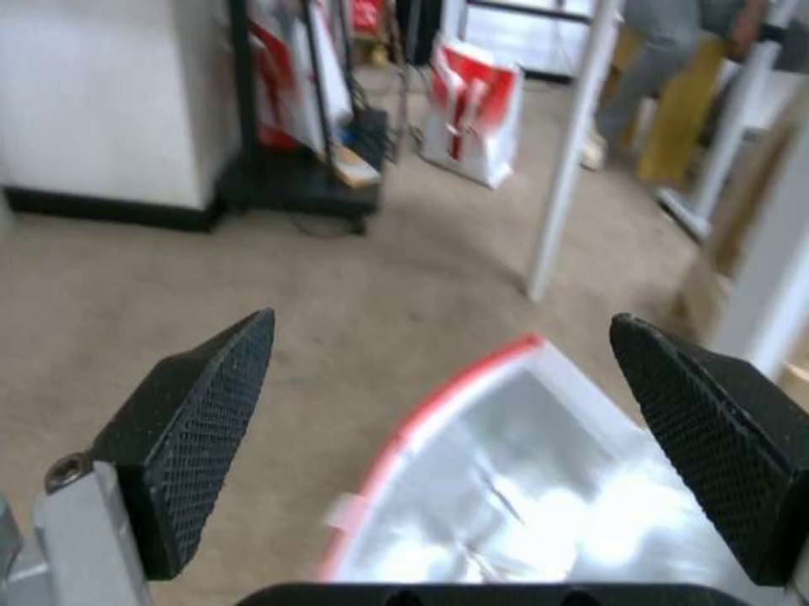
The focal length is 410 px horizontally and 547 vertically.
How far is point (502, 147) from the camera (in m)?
1.385
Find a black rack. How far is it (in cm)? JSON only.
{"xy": [285, 179], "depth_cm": 105.1}
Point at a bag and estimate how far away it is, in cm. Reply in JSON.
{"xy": [476, 91], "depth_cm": 128.0}
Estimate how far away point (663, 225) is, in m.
1.358
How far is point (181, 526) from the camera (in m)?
0.072
